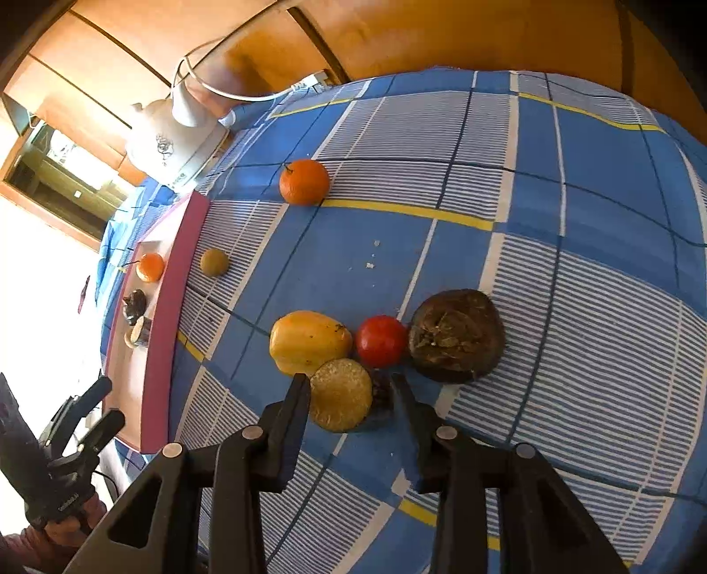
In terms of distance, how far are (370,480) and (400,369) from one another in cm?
6.1

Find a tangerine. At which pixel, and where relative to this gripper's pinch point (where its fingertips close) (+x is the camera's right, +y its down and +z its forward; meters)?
[305,182], offset (-0.032, -0.129, 0.053)

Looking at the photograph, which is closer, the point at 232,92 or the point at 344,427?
the point at 344,427

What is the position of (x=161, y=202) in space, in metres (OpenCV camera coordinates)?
(-0.394, -0.226, 0.443)

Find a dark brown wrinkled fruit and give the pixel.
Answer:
[456,341]

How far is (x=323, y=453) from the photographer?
13.6 centimetres

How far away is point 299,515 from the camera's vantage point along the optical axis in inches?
4.94

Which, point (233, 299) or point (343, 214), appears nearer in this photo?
point (343, 214)

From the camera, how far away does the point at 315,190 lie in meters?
0.188

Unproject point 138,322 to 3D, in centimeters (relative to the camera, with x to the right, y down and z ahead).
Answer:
(-23.8, 1.5, 24.1)

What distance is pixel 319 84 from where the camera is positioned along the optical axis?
0.293 metres

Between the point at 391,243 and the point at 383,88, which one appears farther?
the point at 383,88

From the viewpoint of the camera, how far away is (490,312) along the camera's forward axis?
10.6cm

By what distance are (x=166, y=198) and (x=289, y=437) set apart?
0.566 m

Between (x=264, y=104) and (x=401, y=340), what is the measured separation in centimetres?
48.6

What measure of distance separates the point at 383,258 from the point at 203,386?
0.172 m

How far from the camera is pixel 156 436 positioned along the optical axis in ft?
0.592

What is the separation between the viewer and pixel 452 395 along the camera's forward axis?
11.9 cm

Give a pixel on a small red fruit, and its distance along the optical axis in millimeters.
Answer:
(381, 341), 123 millimeters

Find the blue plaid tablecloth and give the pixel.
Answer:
[574, 212]

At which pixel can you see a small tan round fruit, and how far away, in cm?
(214, 262), 21.5 cm

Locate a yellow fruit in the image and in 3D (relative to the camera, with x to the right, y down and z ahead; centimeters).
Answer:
(309, 341), at (-1.9, 1.6, 13.5)

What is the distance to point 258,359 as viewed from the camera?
0.178 meters
